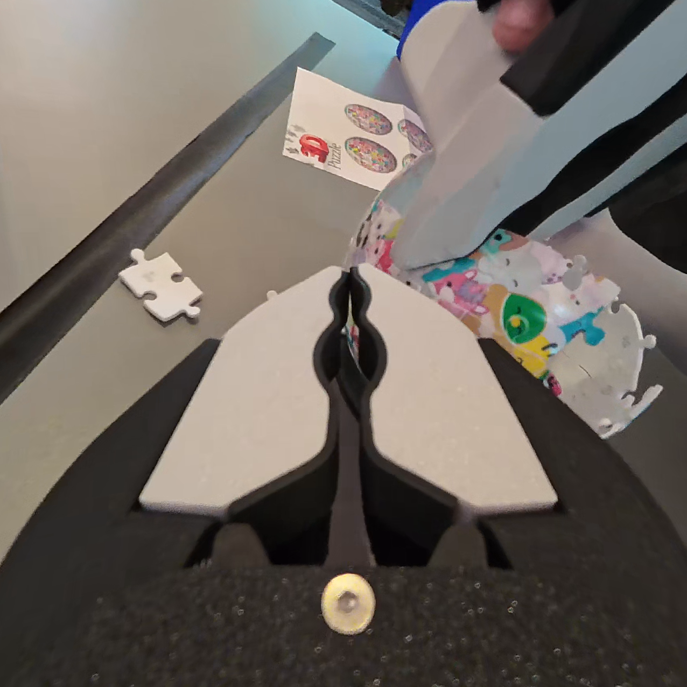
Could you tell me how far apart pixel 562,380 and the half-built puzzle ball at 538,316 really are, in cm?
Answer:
2.2 cm
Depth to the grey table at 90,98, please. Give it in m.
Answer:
0.244 m
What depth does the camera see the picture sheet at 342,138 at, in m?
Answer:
0.334 m
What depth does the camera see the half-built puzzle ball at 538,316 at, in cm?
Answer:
11.6 cm
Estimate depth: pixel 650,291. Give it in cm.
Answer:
41.1 cm
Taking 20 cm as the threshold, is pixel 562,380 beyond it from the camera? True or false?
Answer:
false
